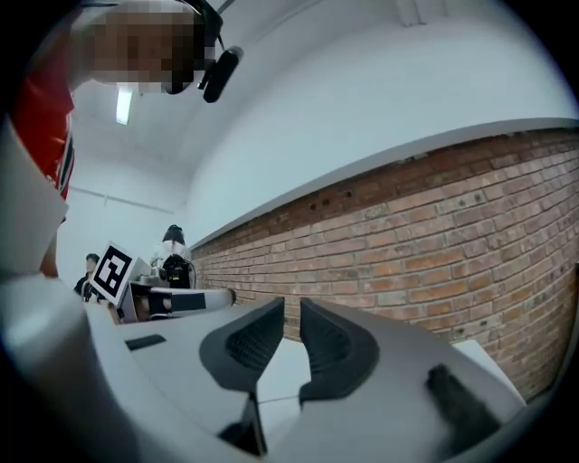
<question>Work out how far point (204, 228) is from the camera's viewpoint. Use metres. Reply in plain English.</question>
<answer>Close to 1.359 m.</answer>
<question>Checking: how far is point (205, 120) from my camera right now in metres? Reply in plain English.</question>
<answer>Roughly 1.561 m.</answer>
<question>Is point (230, 255) more in the foreground than point (310, 273)? Reply YES or NO.</question>
<answer>NO</answer>
<question>If I'm looking through this camera, how far away is point (255, 239) in metres? Reply in plain English.</question>
<answer>0.984 m.</answer>
